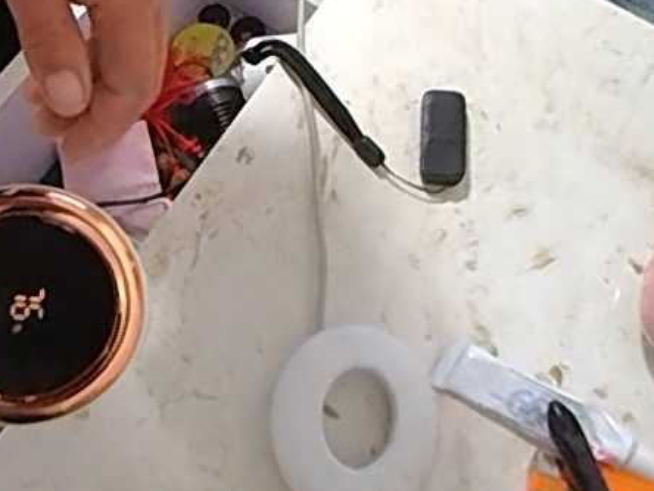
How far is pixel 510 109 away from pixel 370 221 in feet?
0.347

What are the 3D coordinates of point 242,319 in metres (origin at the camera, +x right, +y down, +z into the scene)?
(-0.043, 0.038, 0.427)

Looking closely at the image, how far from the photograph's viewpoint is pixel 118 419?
408 mm

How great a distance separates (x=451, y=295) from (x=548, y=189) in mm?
84

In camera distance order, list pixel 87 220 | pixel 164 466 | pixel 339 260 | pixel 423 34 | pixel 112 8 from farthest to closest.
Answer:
pixel 423 34
pixel 339 260
pixel 164 466
pixel 112 8
pixel 87 220

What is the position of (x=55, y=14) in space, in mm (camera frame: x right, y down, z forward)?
(-91, -77, 277)

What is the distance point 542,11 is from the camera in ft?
1.644

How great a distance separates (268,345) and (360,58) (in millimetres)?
179

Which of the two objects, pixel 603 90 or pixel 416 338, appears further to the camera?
pixel 603 90

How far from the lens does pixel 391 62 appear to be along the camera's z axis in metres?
0.486

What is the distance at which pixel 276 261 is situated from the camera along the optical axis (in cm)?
43.7

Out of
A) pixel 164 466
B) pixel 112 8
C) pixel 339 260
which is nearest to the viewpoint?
pixel 112 8

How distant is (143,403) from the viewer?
16.18 inches

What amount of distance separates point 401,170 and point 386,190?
0.046 ft

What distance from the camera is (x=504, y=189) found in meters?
0.462

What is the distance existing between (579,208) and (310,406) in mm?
186

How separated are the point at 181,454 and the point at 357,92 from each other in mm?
221

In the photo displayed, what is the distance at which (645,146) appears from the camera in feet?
1.565

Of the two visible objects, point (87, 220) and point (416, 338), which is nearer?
point (87, 220)

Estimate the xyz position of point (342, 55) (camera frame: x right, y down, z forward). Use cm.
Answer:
(0.9, -11.0, 48.7)

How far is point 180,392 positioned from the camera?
0.413 m

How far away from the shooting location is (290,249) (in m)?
0.439

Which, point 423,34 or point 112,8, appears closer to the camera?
point 112,8
